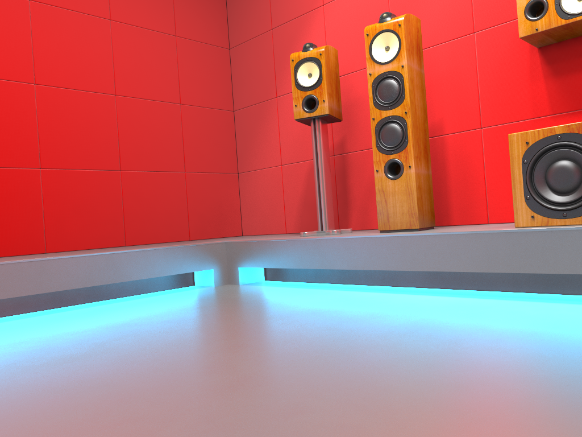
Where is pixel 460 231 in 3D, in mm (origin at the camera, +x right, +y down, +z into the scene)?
(636, 50, 1896)

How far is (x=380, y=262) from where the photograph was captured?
7.08ft

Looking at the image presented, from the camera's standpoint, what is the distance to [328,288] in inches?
95.7

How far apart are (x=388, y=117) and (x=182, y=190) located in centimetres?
181

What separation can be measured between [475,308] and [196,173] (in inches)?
99.5

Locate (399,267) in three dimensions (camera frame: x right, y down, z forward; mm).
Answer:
(450, 204, 2093)

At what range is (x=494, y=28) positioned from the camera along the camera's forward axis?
2556 mm

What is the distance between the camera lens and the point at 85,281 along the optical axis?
232 centimetres

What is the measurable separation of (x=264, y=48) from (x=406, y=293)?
2.38 m

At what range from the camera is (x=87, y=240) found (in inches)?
124

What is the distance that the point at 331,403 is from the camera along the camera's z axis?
2.99 feet

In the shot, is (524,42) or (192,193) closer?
(524,42)

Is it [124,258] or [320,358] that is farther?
[124,258]

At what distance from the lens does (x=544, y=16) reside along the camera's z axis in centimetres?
218

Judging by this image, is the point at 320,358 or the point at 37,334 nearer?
the point at 320,358

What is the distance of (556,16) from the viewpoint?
2.14 m

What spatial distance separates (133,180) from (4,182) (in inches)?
30.9

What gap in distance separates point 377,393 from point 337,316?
2.54 ft

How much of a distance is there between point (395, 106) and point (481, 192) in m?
0.70

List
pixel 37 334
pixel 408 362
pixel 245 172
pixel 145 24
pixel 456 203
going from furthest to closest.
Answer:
pixel 245 172
pixel 145 24
pixel 456 203
pixel 37 334
pixel 408 362

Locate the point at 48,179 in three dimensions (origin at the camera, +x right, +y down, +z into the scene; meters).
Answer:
(-1.45, -0.23, 3.00)

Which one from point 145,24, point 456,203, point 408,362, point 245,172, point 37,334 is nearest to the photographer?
point 408,362

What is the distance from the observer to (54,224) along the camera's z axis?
3.01m
